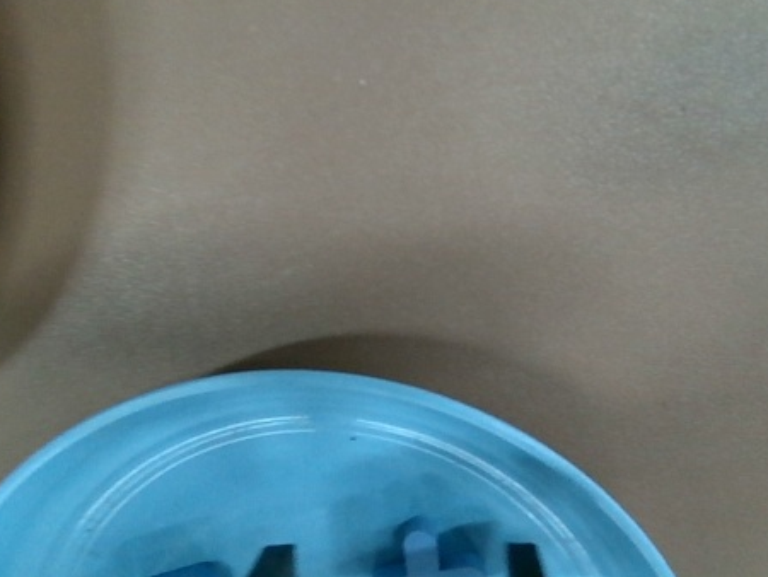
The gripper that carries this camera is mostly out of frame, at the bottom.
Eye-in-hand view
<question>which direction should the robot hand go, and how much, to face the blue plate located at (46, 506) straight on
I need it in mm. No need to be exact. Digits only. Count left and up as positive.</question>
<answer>(87, 17)</answer>
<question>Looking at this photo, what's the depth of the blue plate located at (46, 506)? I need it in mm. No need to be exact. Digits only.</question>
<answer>163</answer>
